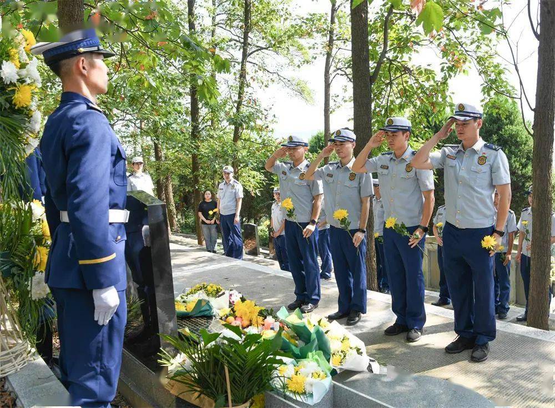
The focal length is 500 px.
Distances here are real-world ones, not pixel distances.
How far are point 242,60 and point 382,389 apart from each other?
48.5 ft

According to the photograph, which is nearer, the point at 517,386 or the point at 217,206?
the point at 517,386

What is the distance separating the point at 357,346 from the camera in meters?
3.67

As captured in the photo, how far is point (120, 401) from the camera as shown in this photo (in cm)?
404

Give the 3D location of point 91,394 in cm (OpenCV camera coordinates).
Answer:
(-106, 109, 285)

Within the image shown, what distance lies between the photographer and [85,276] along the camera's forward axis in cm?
271

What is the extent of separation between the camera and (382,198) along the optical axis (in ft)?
17.4

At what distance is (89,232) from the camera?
2670 mm

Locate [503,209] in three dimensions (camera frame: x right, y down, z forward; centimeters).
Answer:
(195, 5, 431)

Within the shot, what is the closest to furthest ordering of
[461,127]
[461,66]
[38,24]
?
[461,127]
[38,24]
[461,66]

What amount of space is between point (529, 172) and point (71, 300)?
18841 millimetres

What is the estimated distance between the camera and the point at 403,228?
16.2 ft

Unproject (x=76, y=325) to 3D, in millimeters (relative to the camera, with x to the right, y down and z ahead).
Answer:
(-1145, 693, 2842)

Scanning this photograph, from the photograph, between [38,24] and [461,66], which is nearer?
[38,24]

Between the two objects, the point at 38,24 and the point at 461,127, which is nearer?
the point at 461,127

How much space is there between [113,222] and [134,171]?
804 cm

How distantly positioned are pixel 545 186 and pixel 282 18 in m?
13.2

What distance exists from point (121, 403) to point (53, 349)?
1264 millimetres

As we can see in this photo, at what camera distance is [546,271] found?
18.4 feet

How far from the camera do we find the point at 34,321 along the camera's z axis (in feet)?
12.4

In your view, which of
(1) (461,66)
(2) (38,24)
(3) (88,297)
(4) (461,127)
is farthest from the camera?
(1) (461,66)

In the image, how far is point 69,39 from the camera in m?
2.92

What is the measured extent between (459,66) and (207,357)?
28.0ft
